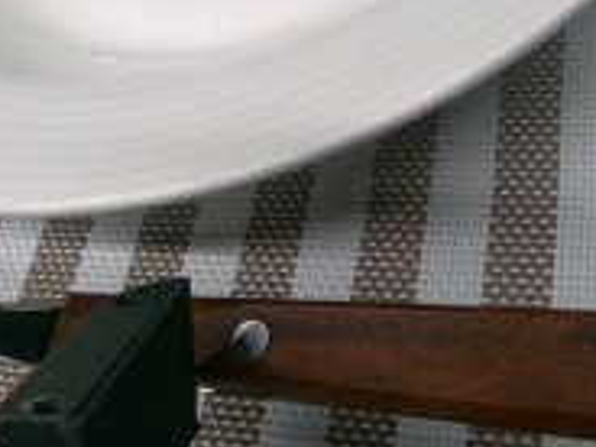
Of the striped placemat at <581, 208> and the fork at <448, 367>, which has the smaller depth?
the fork
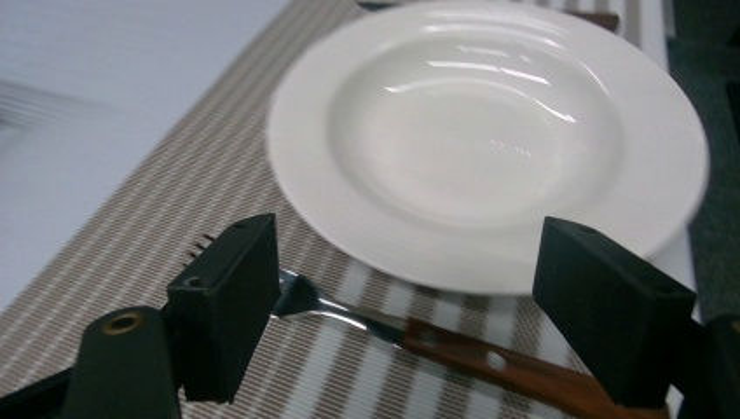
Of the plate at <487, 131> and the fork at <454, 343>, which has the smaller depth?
the fork
